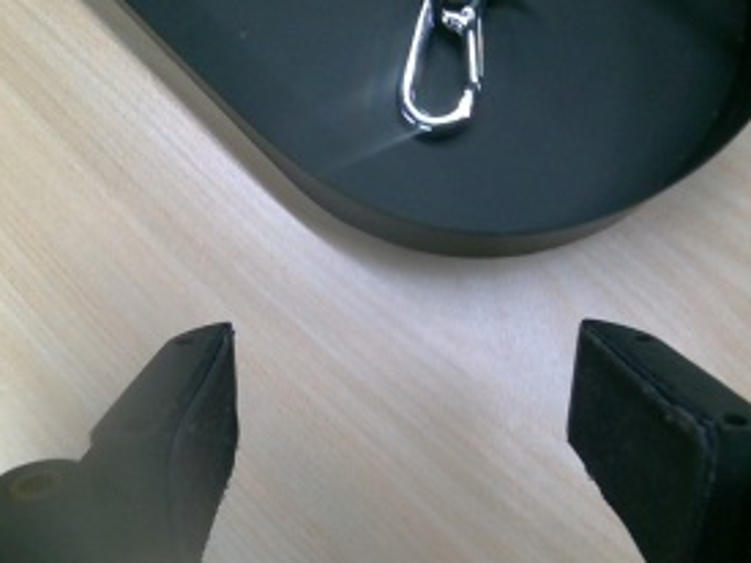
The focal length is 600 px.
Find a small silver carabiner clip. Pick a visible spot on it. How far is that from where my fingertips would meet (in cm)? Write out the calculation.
Where the fingertips would meet: at (401, 362), depth: about 11.2 cm
Small silver carabiner clip: at (421, 118), depth: about 16.9 cm
Forward = object depth - fingertip depth = 16.9 - 11.2 = 5.7 cm
Right of the fingertips: about 1.1 cm
Down from the fingertips: about -6.6 cm
Straight-line distance = sqrt(forward^2 + right^2 + down^2) = sqrt(5.7^2 + 1.1^2 + (-6.6)^2) = 8.8 cm
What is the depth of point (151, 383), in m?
0.08
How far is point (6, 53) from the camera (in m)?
0.18
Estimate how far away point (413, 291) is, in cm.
16.8
